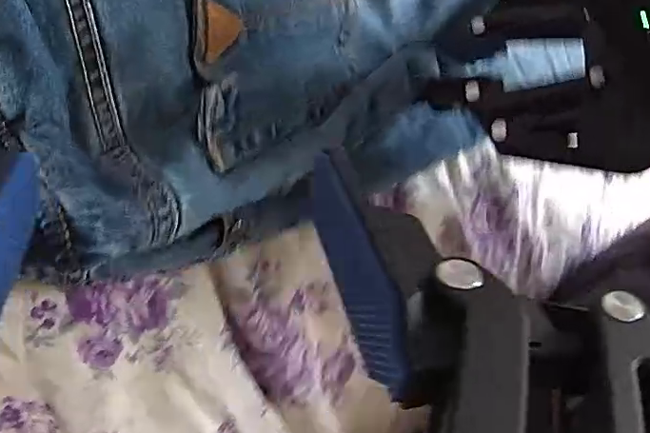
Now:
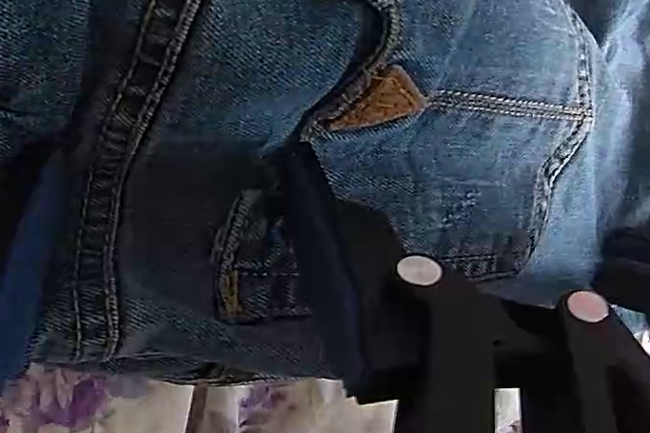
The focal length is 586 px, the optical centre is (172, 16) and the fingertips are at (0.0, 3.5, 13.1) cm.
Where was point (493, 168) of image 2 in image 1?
[310, 51]
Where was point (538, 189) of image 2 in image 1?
[342, 53]
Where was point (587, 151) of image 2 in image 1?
[366, 18]
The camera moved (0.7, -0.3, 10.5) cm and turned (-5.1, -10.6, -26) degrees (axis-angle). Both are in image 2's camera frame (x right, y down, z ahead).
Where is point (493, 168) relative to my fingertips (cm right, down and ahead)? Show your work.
Match in image 1: (310, 51)
Lens distortion: too large to triangulate
Estimated depth ≈ 14.1 cm
Right of the camera ≈ 8.9 cm
Down from the camera ≈ 4.2 cm
Offset = (right, down, depth) - fingertips = (8.9, 4.2, 14.1) - (0.0, 3.5, 13.1) = (8.9, 0.7, 1.0) cm
Between the fingers? no
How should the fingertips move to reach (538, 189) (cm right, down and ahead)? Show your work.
Match in image 1: (342, 53)
Lens distortion: too large to triangulate
Estimated depth ≈ 14.7 cm
Right of the camera ≈ 11.1 cm
Down from the camera ≈ 5.3 cm
Offset = (right, down, depth) - fingertips = (11.1, 5.3, 14.7) - (0.0, 3.5, 13.1) = (11.1, 1.8, 1.6) cm
Between the fingers? no
